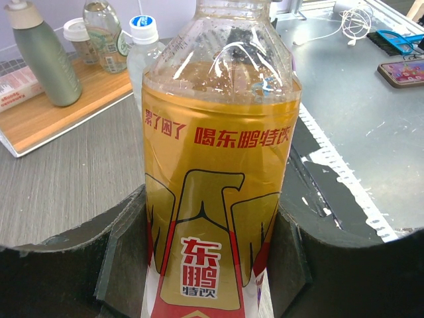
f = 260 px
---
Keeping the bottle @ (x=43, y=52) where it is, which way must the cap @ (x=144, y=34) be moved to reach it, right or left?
left

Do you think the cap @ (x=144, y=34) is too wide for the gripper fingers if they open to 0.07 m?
no

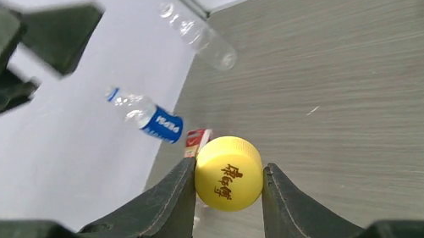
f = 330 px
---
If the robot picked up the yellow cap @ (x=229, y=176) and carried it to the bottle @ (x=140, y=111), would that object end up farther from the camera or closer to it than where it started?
farther

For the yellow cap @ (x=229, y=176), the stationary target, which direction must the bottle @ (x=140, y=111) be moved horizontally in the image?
right

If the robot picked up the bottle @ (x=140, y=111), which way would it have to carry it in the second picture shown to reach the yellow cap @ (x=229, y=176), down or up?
down

